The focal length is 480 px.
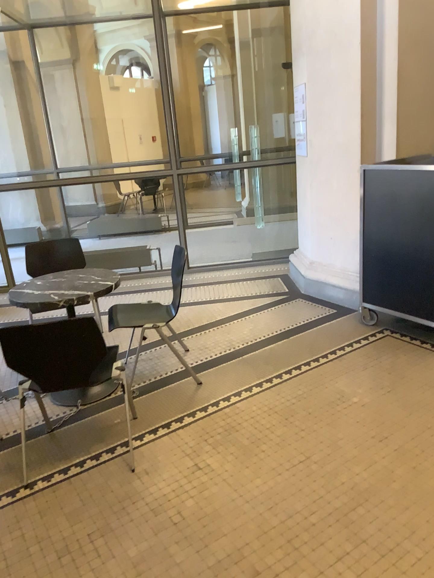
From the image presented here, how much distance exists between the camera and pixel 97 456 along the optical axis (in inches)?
95.4

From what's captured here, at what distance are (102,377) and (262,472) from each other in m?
0.88

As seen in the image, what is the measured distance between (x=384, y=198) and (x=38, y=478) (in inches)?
104

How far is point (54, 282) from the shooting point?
2.98 meters

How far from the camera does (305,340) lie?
3.49 m

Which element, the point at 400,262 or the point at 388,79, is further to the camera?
the point at 388,79

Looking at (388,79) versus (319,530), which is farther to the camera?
(388,79)

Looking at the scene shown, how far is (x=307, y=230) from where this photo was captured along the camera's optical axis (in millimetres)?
4406

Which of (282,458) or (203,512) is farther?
(282,458)

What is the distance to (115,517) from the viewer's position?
2.02 metres

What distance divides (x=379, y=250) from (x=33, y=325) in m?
2.35

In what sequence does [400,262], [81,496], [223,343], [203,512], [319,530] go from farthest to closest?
[223,343] > [400,262] > [81,496] > [203,512] > [319,530]

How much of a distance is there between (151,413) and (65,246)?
69.1 inches

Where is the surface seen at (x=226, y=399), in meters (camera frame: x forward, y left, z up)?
(2.84, -0.06, -0.69)

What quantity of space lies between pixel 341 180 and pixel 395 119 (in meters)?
0.60

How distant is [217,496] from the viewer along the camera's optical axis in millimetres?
2080

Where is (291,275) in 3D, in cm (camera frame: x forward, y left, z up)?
(469, -74, 7)

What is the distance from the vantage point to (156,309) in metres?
3.60

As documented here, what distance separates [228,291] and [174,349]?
164 centimetres

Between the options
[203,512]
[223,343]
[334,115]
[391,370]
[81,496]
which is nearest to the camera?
[203,512]

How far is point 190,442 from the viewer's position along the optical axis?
2.48 meters

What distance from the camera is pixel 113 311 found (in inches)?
136

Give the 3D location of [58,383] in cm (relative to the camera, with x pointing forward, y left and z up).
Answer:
(219, 72, -46)
